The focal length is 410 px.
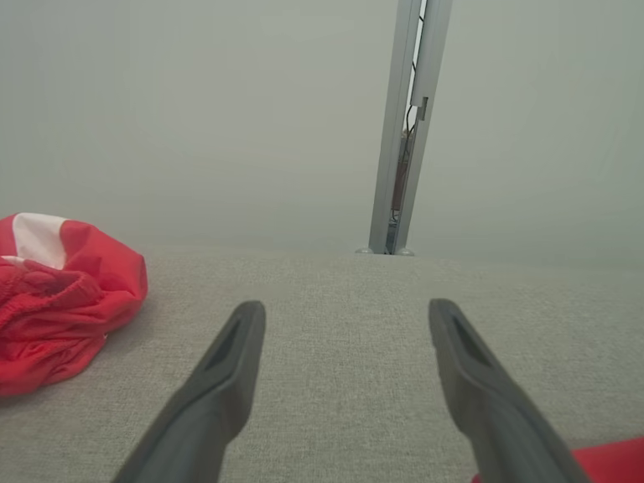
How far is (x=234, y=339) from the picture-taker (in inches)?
3.43

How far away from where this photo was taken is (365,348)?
28.2 centimetres

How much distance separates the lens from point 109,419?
221 mm

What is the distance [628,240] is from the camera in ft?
2.346

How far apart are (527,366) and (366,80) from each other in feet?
1.592

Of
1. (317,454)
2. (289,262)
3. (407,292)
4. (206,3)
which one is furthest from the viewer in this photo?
(206,3)

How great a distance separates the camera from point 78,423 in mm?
219

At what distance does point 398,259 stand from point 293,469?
26.6 centimetres

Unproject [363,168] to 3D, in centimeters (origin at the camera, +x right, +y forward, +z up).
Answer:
(6.8, 67.9, 11.7)

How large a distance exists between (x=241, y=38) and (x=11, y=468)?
57.1 cm

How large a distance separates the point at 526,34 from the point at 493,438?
67.7 cm

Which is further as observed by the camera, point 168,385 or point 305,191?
point 305,191

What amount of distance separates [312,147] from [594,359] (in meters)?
0.499

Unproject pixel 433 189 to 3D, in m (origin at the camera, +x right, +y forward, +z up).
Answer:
(0.189, 0.696, 0.088)

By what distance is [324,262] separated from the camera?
424mm

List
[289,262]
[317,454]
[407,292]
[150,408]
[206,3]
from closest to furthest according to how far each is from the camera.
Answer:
[317,454], [150,408], [407,292], [289,262], [206,3]

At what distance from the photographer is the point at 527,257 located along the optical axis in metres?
0.735

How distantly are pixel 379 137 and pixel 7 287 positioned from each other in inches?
21.04

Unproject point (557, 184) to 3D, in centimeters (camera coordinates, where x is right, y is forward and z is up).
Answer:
(39.9, 68.0, 9.7)

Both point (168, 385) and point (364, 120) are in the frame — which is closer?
point (168, 385)

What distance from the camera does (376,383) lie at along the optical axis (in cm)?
25.1

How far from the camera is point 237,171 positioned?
0.688 metres

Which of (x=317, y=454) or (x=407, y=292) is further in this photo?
(x=407, y=292)
